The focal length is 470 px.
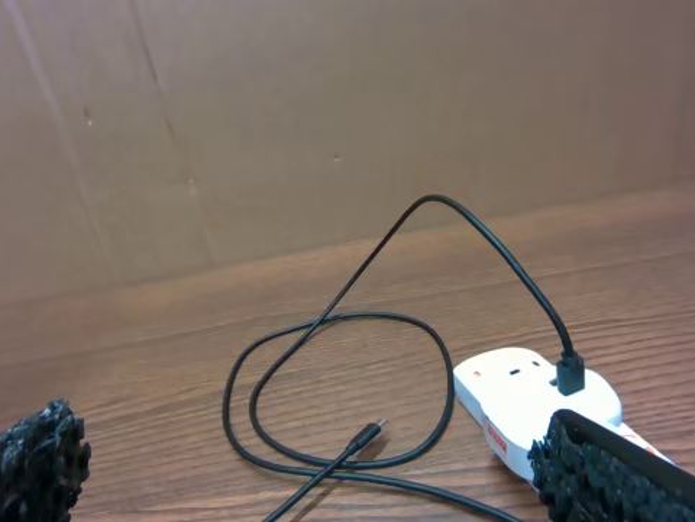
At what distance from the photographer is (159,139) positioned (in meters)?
0.57

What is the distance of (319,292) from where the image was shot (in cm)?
52.6

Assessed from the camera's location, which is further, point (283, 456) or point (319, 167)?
point (319, 167)

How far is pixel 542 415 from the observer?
253mm

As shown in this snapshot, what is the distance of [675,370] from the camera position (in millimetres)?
339

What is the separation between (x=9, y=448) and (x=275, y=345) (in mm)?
380

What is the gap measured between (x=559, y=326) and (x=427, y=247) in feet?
1.10

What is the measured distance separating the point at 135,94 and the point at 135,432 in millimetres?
393

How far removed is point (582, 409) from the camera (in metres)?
0.25

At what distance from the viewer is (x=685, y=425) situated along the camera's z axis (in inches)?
11.70

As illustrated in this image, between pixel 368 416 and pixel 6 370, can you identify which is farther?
pixel 6 370

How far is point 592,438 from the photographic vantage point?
0.271 ft

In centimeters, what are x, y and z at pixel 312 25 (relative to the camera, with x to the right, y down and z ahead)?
(-4.1, -26.5, 52.4)

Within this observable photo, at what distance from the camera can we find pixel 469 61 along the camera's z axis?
54.8 centimetres

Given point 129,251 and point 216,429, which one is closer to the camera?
point 216,429

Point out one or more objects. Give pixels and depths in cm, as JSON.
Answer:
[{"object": "socket", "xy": [519, 395], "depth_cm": 27.2}]

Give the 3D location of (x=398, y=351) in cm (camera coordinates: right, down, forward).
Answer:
(4.4, 7.8, 41.0)

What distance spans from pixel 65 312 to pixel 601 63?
0.73 meters
